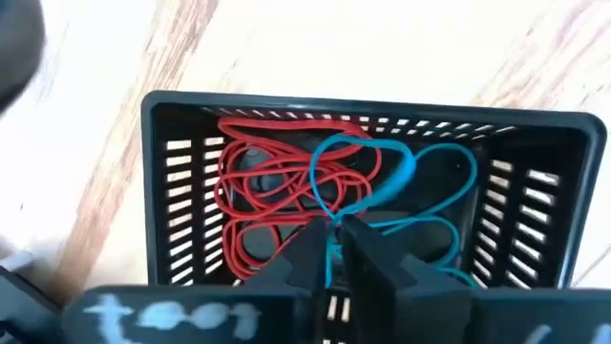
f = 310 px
Question: Before approaching the bin at 182,182, how far must I move horizontally and vertically to be lined up? Give it in cm. Round it. Return JSON. Count right and up as positive.
Answer: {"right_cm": -7, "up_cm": 0}

Question: How far does the hand need to go straight ahead to be even with the bin at 182,182? Give it in cm. Round it. Return JSON.
Answer: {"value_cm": 3}

